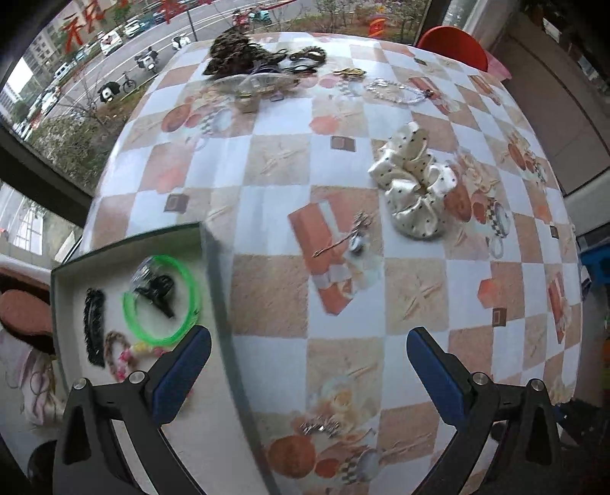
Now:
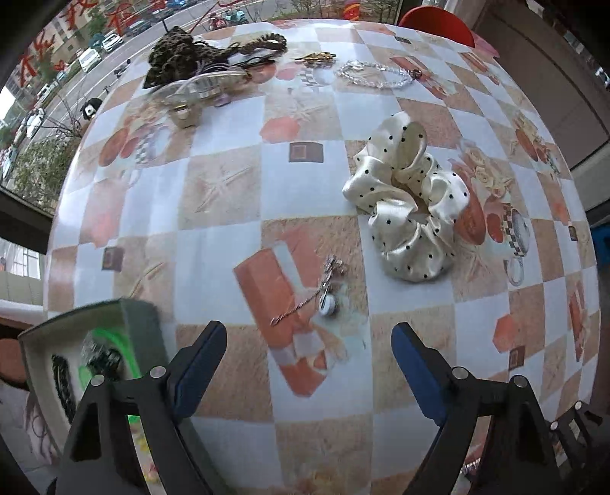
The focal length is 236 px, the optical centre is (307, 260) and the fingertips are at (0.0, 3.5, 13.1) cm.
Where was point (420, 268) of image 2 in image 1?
[420, 228]
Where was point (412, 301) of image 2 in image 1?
[414, 252]
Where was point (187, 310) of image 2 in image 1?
[246, 243]
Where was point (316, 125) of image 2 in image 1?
[350, 125]
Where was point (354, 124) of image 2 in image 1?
[378, 128]
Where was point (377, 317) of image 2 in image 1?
[389, 259]
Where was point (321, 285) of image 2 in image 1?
[351, 231]
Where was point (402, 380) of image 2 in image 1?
[406, 310]
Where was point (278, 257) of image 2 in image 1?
[322, 210]
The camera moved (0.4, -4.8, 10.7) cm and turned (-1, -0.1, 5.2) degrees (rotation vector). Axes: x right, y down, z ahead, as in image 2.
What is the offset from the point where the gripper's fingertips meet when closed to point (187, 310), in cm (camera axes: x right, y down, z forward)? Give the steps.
In image 1: (246, 243)
Lens distortion: too large to triangulate
Estimated depth ≈ 16.7 cm
Right of the camera ≈ -9.5 cm
Down from the camera ≈ 4.0 cm
From the fingertips = (right, down, depth) - fingertips = (-9.5, 4.0, 16.7) - (0.0, 3.5, 13.1) = (-9.5, 0.5, 3.6) cm
Between the fingers? no
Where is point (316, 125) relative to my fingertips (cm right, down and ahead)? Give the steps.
In image 1: (350, 125)
Lens distortion: too large to triangulate
Estimated depth ≈ 20.5 cm
Right of the camera ≈ 0.9 cm
Down from the camera ≈ -13.2 cm
From the fingertips = (right, down, depth) - fingertips = (0.9, -13.2, 20.5) - (0.0, 3.5, 13.1) = (0.9, -16.7, 7.4) cm
Between the fingers? no
